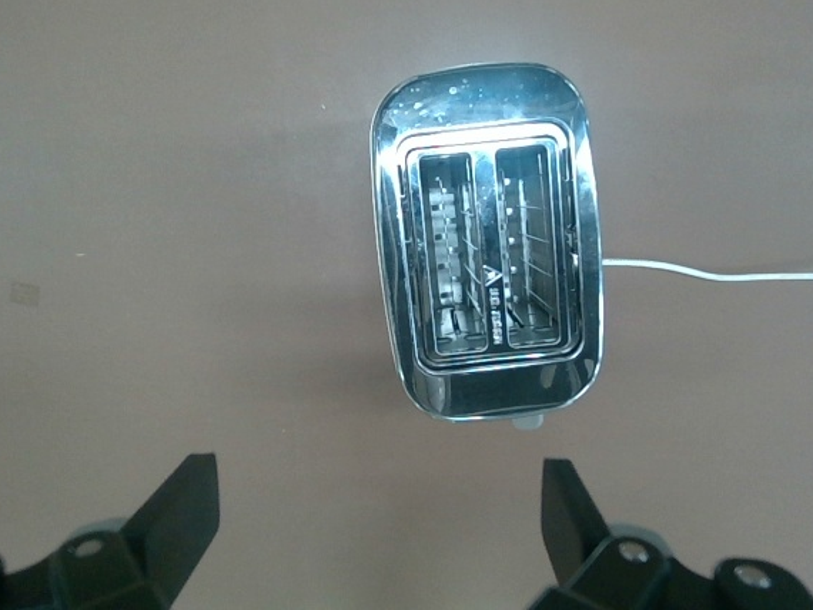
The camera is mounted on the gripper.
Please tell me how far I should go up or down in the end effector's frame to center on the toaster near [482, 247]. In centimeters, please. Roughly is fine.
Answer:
5cm up.
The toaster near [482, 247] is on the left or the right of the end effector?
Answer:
Right.
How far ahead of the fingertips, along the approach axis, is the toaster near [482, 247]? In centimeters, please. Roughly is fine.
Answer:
23cm.
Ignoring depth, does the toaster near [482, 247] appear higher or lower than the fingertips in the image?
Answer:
Higher.
